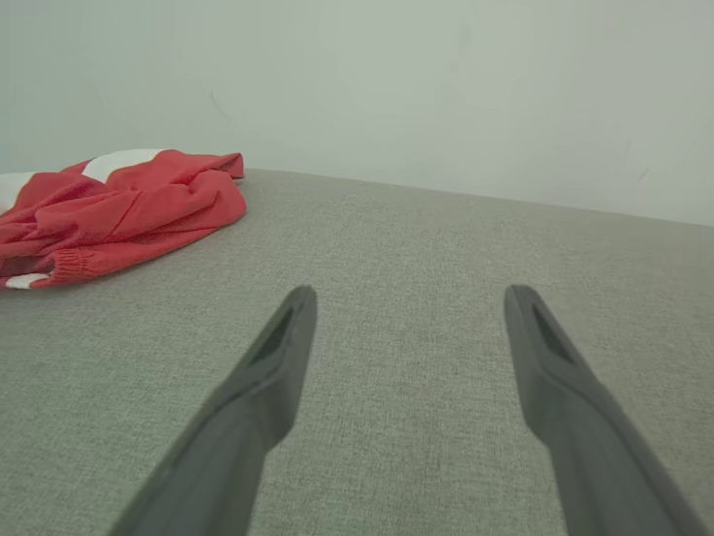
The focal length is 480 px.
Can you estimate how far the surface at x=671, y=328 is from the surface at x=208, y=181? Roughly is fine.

approx. 35 centimetres

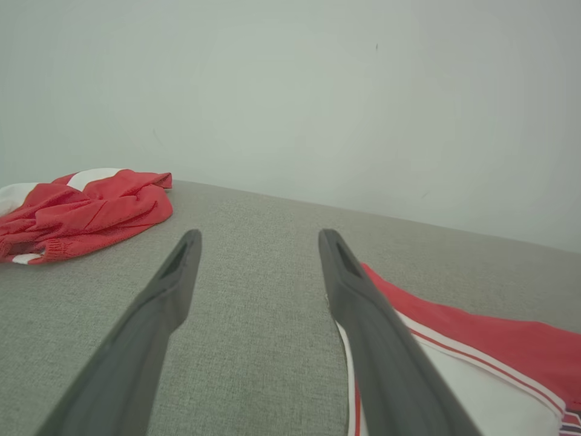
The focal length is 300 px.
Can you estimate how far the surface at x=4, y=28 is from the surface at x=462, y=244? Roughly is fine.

approx. 91 centimetres

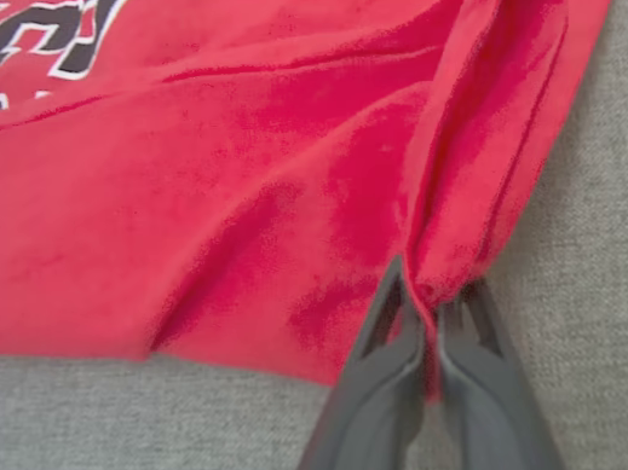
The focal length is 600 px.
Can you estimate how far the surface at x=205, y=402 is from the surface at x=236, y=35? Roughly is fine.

approx. 10 centimetres

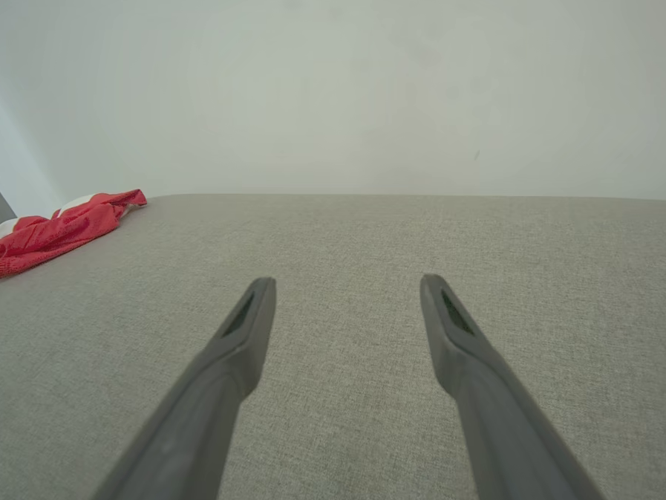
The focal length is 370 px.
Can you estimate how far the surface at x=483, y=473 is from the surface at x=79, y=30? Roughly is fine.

approx. 98 centimetres

